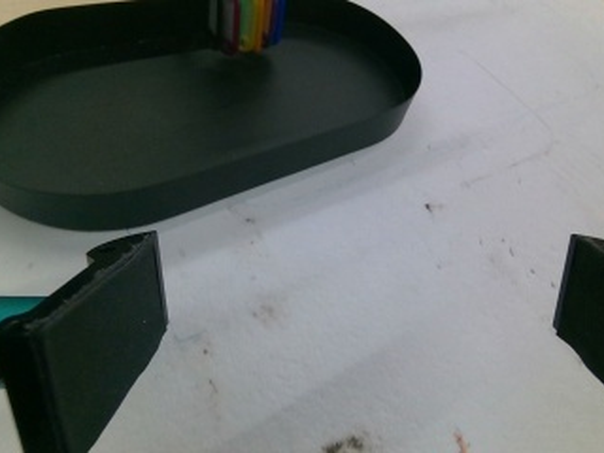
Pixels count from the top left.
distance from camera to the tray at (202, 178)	0.212 m
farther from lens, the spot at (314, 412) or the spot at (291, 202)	the spot at (291, 202)
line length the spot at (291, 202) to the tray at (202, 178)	0.055 m
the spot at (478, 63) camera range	0.377 m
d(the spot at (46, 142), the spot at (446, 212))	0.242 m
